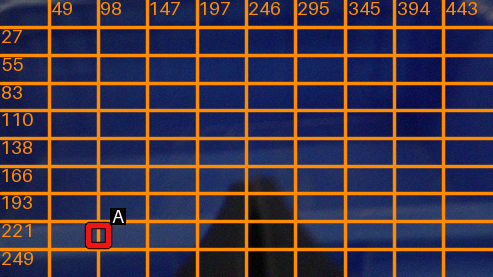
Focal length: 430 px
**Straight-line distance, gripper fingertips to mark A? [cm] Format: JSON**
{"result_cm": 6.7}

